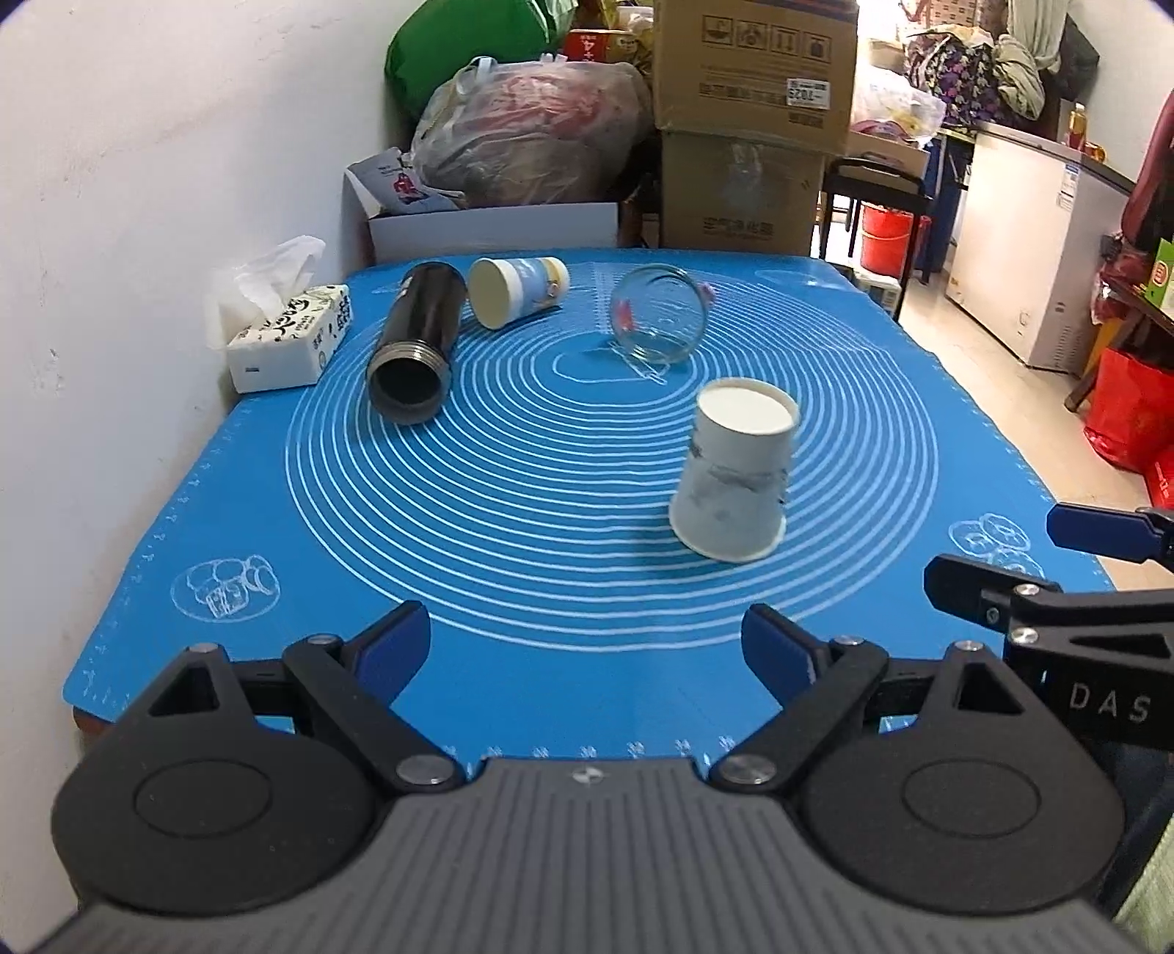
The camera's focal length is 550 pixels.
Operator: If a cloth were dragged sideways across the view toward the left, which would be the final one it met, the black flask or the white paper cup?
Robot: the black flask
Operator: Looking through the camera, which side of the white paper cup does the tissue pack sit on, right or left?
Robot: left
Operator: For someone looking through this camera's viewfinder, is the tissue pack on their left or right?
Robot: left
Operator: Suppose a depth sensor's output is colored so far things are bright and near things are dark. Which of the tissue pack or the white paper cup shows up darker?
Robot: the white paper cup
